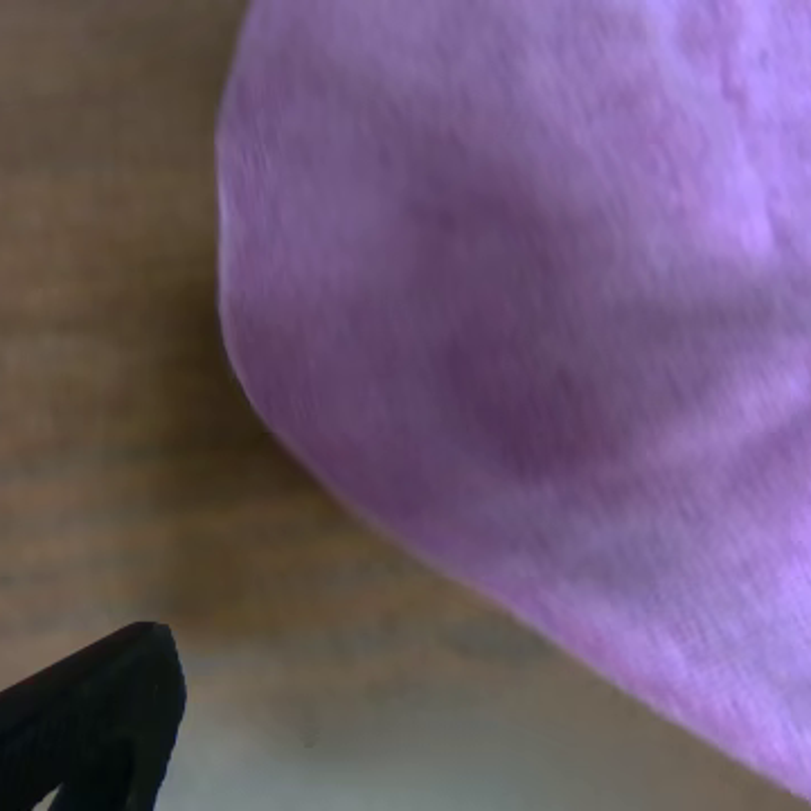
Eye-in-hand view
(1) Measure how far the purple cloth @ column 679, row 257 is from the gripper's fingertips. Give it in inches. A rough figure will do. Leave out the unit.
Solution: 5
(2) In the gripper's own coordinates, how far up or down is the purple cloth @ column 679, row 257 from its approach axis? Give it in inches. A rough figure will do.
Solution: 1 up
